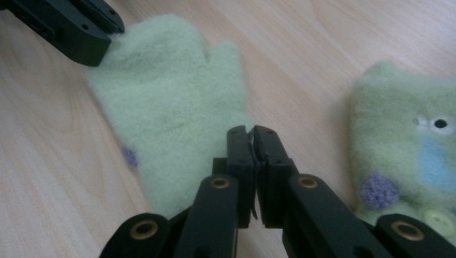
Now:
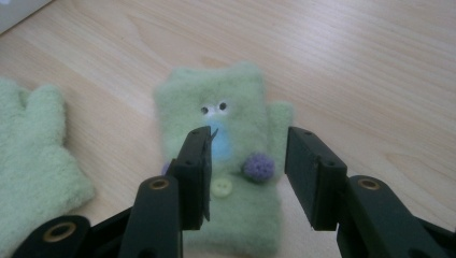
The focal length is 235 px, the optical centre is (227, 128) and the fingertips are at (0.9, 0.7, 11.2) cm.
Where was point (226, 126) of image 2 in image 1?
[445, 149]
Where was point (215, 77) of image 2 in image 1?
[444, 87]
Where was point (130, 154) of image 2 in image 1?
[302, 143]
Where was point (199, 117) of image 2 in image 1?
[413, 129]
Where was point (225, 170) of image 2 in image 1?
[445, 203]
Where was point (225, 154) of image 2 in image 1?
[447, 184]
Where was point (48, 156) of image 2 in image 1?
[238, 122]
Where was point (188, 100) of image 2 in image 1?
[408, 105]
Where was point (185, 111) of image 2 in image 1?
[401, 117]
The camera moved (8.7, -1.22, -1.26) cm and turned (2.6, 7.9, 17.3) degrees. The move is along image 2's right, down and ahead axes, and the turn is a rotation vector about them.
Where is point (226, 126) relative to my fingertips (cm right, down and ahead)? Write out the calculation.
In image 1: (445, 149)
Lens distortion: small
Without the rotation = (445, 149) rotated by (-2.6, -7.9, -17.3) degrees = (390, 102)
Disparity in x = 390 - 226 = 164 px
Pixels from centre = 390 - 227 = 163 px
Depth = (focal length * move right - pixels from centre * move ahead) / disparity = (235 * 8.7 - 163 * (-1.26)) / 164 = (2044.5 - (-205.38)) / 164 = 2249.88 / 164 = 13.7 cm
Right of the camera = (x - centre x) * depth / focal length = (226 - 227) * 13.7 / 235 = -0.1 cm
Down from the camera = (y - centre y) * depth / focal length = (126 - 128) * 13.7 / 235 = -0.1 cm
Offset = (right, down, depth) - fingertips = (-0.1, -0.1, 13.7) - (0.9, 0.7, 11.2) = (-1.0, -0.8, 2.5) cm
Would closing now pinch that exact spot? no
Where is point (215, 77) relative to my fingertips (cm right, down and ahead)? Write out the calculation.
In image 1: (444, 87)
Lens distortion: small
Without the rotation = (444, 87) rotated by (-2.6, -7.9, -17.3) degrees = (372, 50)
Disparity in x = 372 - 215 = 157 px
Pixels from centre = 372 - 227 = 145 px
Depth = (focal length * move right - pixels from centre * move ahead) / disparity = (235 * 8.7 - 145 * (-1.26)) / 157 = (2044.5 - (-182.7)) / 157 = 2227.2 / 157 = 14.2 cm
Right of the camera = (x - centre x) * depth / focal length = (215 - 227) * 14.2 / 235 = -0.7 cm
Down from the camera = (y - centre y) * depth / focal length = (77 - 128) * 14.2 / 235 = -3.1 cm
Offset = (right, down, depth) - fingertips = (-0.7, -3.1, 14.2) - (0.9, 0.7, 11.2) = (-1.6, -3.8, 3.0) cm
Would closing now pinch that exact spot? no
